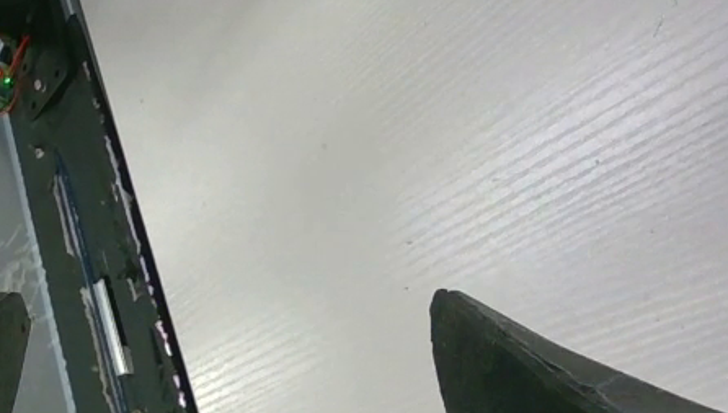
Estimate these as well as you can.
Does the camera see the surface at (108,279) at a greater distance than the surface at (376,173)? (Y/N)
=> Y
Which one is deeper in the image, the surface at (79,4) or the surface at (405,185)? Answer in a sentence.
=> Looking at the surface at (405,185) and the surface at (79,4), the one further back is the surface at (79,4).
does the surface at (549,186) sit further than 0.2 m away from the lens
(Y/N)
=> Y
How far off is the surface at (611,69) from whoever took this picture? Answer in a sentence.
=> From the lens, the surface at (611,69) is about 0.285 m away.
